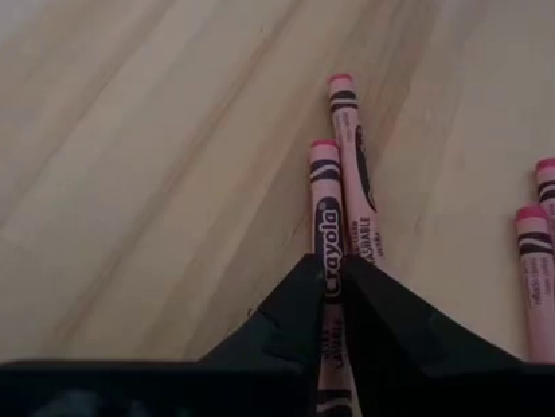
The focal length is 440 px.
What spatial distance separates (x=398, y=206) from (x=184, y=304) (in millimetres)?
67

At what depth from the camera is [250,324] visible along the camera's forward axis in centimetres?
7.0

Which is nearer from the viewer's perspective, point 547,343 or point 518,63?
point 547,343

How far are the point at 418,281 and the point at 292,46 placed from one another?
0.290 ft

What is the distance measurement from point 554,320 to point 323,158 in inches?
3.11

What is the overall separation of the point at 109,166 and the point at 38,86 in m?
0.034

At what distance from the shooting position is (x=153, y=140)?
0.126 meters

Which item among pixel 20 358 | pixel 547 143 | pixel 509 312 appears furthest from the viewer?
pixel 547 143

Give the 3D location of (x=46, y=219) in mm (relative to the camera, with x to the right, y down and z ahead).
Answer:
(-58, 3, 112)

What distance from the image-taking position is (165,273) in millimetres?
111

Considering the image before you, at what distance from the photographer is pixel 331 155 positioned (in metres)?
0.127

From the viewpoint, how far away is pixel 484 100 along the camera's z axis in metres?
0.154

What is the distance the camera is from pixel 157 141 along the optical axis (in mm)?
126

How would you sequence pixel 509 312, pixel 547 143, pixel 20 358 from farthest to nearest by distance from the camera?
1. pixel 547 143
2. pixel 509 312
3. pixel 20 358

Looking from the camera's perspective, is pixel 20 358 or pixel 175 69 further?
pixel 175 69

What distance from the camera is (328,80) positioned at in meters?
0.145

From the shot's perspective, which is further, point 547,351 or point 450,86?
point 450,86

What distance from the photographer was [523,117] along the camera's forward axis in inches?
6.03

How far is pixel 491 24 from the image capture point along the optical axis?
0.172 metres

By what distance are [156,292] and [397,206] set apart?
7.2cm

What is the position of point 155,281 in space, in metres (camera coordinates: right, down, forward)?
(-0.030, 0.018, 0.109)

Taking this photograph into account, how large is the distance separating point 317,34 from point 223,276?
9.4cm

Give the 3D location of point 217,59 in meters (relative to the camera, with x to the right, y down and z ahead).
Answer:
(-0.019, -0.048, 0.141)
